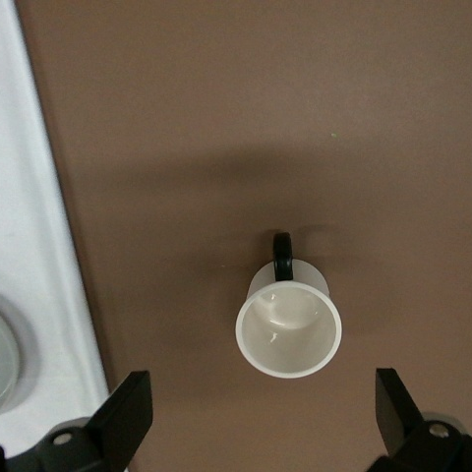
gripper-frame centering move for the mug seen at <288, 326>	1.3cm to the right / 7.1cm down
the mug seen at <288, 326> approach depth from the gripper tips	25.9cm
